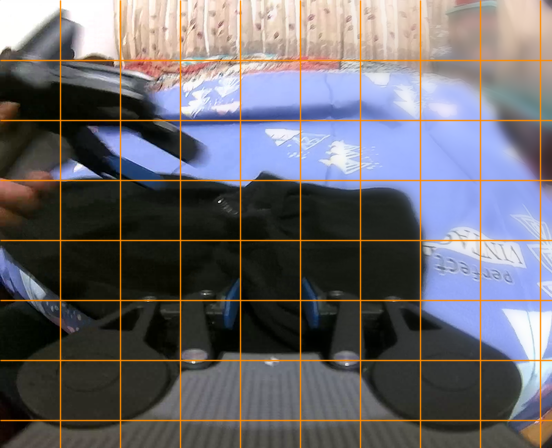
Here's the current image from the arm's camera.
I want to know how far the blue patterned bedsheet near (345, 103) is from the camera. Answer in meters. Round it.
0.59 metres.
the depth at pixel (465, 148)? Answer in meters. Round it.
0.42 metres.
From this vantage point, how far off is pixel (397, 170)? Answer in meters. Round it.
0.36 metres.
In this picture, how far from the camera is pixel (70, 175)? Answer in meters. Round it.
0.47 metres.
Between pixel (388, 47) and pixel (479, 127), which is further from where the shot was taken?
Pixel (388, 47).
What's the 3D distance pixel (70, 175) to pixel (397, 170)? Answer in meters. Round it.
0.67 metres.
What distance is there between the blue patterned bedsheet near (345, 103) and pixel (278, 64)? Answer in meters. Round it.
0.42 metres.
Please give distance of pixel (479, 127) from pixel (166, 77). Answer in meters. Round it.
1.12 metres.
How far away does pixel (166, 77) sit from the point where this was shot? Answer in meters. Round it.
0.90 metres.
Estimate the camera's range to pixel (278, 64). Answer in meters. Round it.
0.85 metres.
